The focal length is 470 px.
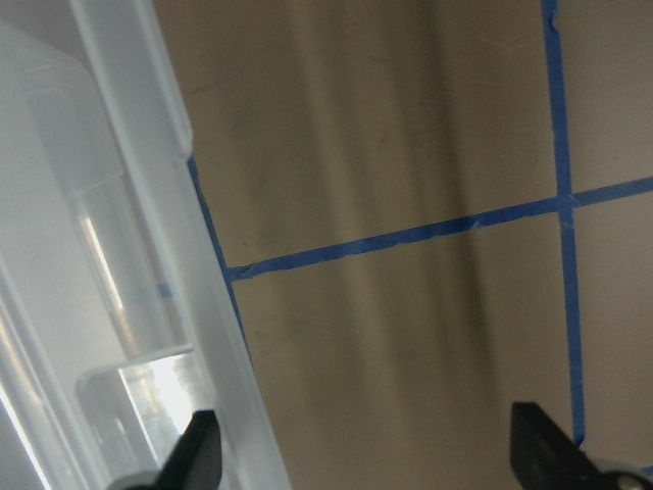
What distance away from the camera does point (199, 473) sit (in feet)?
0.395

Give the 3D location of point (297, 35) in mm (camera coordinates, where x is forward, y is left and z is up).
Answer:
(282, 21, 124)

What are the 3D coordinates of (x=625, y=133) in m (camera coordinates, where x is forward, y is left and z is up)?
(0.307, -0.192, 0.071)

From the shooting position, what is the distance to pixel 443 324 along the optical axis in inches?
13.28

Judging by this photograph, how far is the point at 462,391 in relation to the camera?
13.90 inches

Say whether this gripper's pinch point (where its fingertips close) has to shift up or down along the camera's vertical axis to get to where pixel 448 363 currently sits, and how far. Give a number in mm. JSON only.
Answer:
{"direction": "down", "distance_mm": 30}

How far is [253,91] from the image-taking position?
0.289 metres

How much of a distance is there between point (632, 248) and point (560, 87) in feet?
0.412

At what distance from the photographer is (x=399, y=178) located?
30.8cm

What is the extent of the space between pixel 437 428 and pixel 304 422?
4.00 inches

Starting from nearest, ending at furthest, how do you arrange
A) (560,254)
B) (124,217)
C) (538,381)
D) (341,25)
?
(341,25)
(124,217)
(560,254)
(538,381)

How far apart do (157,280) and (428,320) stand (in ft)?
0.620

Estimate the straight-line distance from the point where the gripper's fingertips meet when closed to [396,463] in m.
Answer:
0.240

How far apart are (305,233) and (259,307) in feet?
0.204

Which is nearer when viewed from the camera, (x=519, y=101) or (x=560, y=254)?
(x=519, y=101)

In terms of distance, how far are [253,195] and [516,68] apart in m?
0.184

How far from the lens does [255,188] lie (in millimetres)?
305

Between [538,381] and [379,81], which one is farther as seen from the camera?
[538,381]

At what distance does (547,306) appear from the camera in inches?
13.30

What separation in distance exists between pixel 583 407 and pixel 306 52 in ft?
1.079

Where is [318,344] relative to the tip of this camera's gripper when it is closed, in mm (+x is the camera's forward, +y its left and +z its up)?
(177, 21, -13)

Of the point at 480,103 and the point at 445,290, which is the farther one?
the point at 445,290

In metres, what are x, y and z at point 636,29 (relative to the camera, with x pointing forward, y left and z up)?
(0.290, -0.188, 0.132)

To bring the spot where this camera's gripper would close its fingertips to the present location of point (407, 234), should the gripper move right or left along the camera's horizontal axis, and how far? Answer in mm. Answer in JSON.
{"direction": "right", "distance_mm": 40}

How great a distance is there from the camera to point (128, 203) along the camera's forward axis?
0.990ft

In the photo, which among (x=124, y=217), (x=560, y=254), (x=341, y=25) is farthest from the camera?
(x=560, y=254)

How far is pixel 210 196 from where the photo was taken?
30.5 cm
